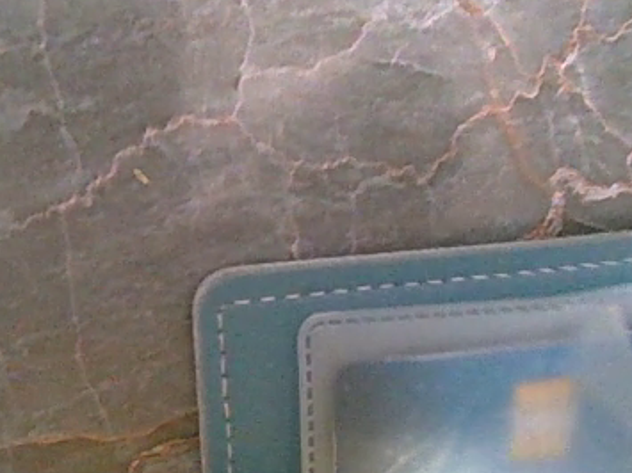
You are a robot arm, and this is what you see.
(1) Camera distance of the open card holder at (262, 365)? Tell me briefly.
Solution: 8.7 cm, roughly.
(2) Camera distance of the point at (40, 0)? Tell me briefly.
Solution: 7.0 cm, roughly.
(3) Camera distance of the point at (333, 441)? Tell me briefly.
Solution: 9.1 cm, roughly.
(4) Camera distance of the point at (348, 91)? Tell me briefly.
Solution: 8.5 cm, roughly.
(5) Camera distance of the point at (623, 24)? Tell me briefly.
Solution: 9.7 cm, roughly.
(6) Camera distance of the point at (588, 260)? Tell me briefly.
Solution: 10.0 cm, roughly.
